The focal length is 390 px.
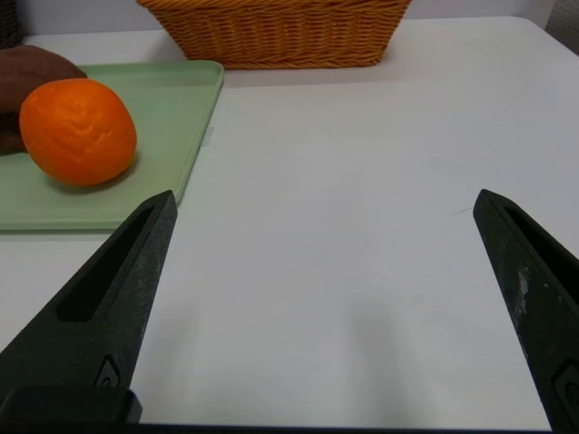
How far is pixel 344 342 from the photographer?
0.656ft

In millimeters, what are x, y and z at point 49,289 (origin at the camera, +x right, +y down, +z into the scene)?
(-144, 43, 233)

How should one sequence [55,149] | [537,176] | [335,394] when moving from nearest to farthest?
1. [335,394]
2. [55,149]
3. [537,176]

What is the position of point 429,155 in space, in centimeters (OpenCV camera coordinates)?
(11.3, -5.0, 31.6)

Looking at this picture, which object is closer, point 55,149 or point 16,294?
point 16,294

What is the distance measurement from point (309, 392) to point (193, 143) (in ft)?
0.74

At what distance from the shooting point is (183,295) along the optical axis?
0.742 ft

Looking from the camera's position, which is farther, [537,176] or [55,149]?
[537,176]

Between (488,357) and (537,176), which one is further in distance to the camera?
(537,176)

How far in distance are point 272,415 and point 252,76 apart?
0.36 meters

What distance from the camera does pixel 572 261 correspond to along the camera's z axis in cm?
8.5

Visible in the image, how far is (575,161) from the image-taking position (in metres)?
0.30

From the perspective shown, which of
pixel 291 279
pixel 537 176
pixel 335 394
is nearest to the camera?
pixel 335 394

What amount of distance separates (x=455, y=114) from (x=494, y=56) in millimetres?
155

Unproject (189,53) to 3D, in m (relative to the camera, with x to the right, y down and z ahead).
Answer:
(-0.114, -0.187, 0.448)

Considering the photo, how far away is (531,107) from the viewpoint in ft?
1.19

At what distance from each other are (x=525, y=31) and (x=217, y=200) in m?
0.48

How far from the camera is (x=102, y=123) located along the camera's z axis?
268 millimetres

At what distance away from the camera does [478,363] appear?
188 mm

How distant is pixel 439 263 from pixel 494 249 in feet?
0.44

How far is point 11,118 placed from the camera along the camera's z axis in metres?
0.32

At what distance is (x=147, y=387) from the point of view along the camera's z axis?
0.19 m

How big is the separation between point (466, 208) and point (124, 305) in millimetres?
245
